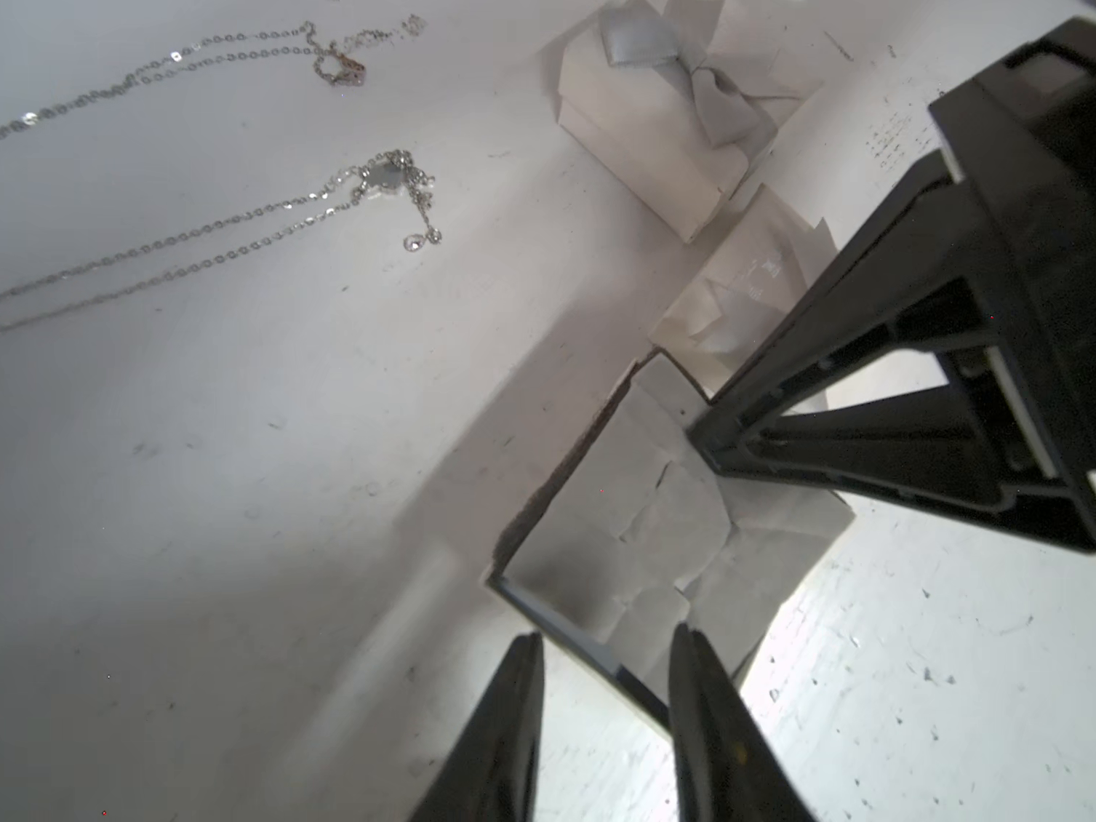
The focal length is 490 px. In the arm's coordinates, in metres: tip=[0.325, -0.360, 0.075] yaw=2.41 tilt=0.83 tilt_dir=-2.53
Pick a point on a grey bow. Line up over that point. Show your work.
Grey bow: pixel (650, 38)
Spot straight below the gripper: (581, 634)
Error right in the picture: about 0.018 m
Error up in the picture: about 0.172 m
Picture right, in the arm's axes = (cos(yaw), sin(yaw)) = (cos(2.41), sin(2.41)) = (-0.744, 0.668)
Picture up, in the arm's axes = (-sin(yaw), cos(yaw)) = (-0.668, -0.744)
Move = error right * picture right + error up * picture up = 0.018 * (-0.744, 0.668) + 0.172 * (-0.668, -0.744) = (-0.128, -0.116) m
Goal = tip + move = (0.325, -0.360) + (-0.128, -0.116) = (0.197, -0.476) m
Distance to move = sqrt((-0.128)^2 + (-0.116)^2) = 0.173 m
Lined up before moving (within 0.02 m)? 0.173 >= 0.02, so no
